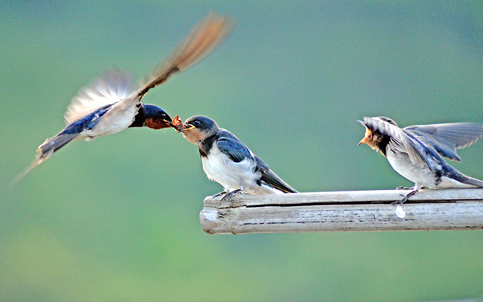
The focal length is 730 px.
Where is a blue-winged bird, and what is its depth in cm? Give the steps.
Pixel: (230, 159)
Opposite edges: (175, 116), (296, 192)
Size in pixels = sqrt((296 - 175)**2 + (192 - 116)**2) = 143 px
Actual size ~ 14.2 cm
Depth = focal length * actual size / size in pixels = 730 * 14.2 / 143 = 72.5 cm
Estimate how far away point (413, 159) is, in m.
0.660
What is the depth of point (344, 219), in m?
0.636
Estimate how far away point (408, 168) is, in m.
0.668
